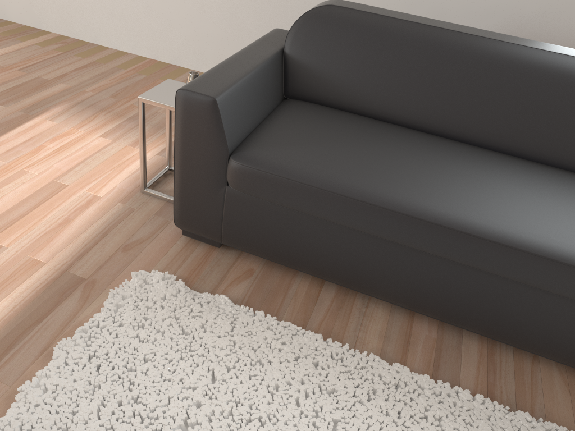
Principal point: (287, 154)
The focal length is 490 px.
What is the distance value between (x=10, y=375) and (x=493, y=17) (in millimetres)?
2689

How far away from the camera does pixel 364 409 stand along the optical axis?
1.40m

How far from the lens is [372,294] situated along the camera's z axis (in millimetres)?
1751

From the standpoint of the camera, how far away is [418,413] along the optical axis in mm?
1420

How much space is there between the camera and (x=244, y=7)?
3.16m

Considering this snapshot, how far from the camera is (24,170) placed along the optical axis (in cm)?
223

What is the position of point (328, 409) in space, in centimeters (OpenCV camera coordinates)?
(11, 72, 139)

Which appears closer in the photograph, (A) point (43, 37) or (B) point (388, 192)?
(B) point (388, 192)

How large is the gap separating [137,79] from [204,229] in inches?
67.0

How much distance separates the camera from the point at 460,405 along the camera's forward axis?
4.77 feet

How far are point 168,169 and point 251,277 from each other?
77 centimetres

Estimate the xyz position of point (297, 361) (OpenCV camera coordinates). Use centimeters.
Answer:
(3, 63, 152)

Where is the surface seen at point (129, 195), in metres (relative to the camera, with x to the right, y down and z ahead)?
(-0.70, 0.18, 2.17)

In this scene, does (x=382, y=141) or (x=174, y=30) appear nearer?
(x=382, y=141)

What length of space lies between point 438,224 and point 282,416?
71 centimetres

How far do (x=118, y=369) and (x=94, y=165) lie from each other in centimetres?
116

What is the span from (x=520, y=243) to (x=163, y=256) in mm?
1235

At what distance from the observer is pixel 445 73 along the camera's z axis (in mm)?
1954

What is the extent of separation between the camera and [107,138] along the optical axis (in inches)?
101

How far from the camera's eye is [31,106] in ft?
9.00

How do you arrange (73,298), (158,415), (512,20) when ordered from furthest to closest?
(512,20)
(73,298)
(158,415)

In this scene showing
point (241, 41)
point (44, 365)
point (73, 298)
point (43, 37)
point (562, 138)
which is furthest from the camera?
point (43, 37)

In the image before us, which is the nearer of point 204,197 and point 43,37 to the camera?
point 204,197
